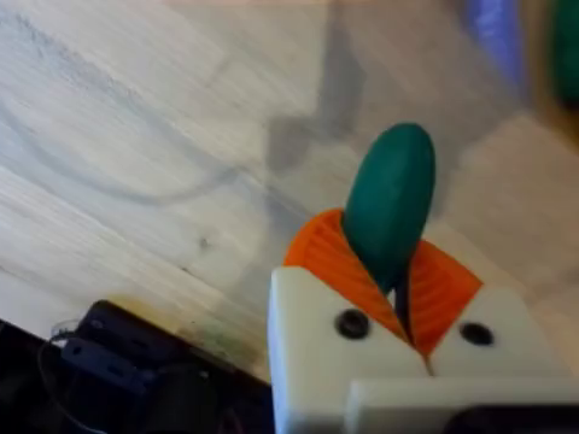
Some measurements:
From the camera, how far is the point at (15, 185)? Round it.
approximately 10 in

The point at (151, 138) and the point at (313, 188): distance? Round it.
approximately 4 in

In this picture, how far from the camera is the point at (534, 295)? Round it.
approximately 13 in

Can you tell if the point at (151, 138) is closer to the camera than the point at (109, 328)?
yes

How far into the scene is the point at (232, 269), counting from the camera? Round it.
approximately 12 in

Give me the range from the camera to the point at (244, 373). Round it.
approximately 14 in

What's the depth to the point at (313, 188)? Round it.
approximately 11 in

